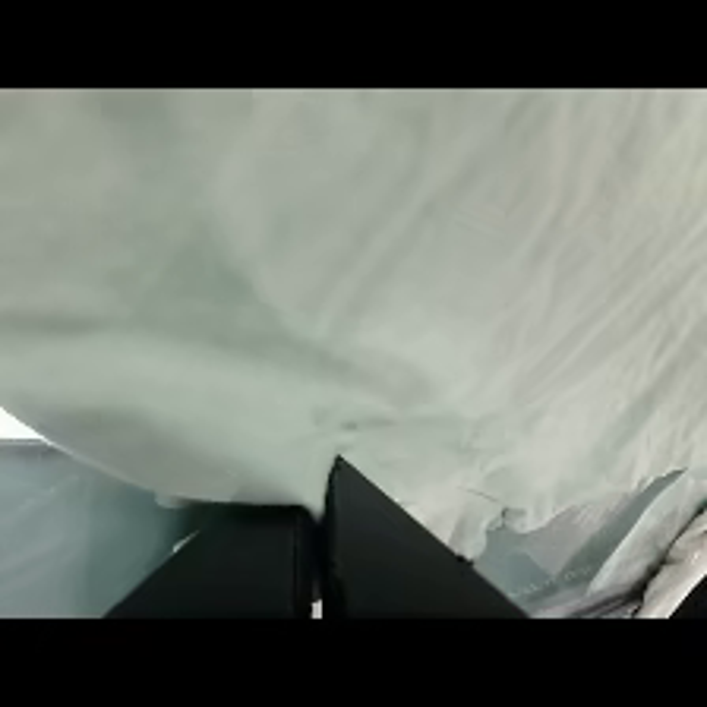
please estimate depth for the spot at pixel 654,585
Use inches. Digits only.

30.1

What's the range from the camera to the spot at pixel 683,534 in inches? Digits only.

29.2

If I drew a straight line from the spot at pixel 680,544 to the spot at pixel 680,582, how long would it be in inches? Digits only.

1.5

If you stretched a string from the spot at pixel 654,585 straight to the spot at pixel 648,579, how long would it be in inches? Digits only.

0.7

